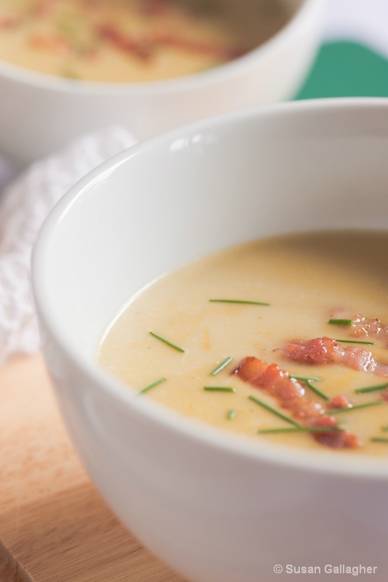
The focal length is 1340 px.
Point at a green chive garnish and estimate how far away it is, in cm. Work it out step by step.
Location: (300, 429)
Edges: (258, 431), (340, 428)
Apparent size = sqrt((340 - 258)^2 + (431 - 428)^2) = 82 px
Actual size: about 1.8 cm
Distance = focal length * actual size / apparent size = 1340 * 1.8 / 82 = 29.4 cm
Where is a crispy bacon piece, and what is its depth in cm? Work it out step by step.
Location: (294, 401)
Edges: (243, 359), (352, 447)
Apparent size = sqrt((352 - 243)^2 + (447 - 359)^2) = 140 px
Actual size: about 3.3 cm
Distance = focal length * actual size / apparent size = 1340 * 3.3 / 140 = 31.6 cm
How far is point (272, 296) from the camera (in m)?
0.360
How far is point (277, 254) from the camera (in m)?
0.385
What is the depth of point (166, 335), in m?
0.343
